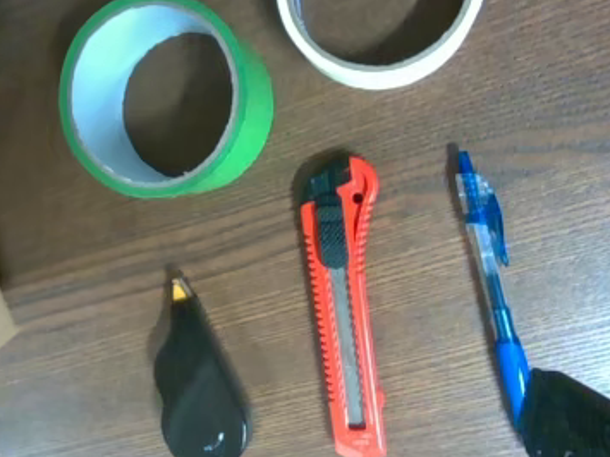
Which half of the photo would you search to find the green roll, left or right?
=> left
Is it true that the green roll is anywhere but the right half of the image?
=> yes
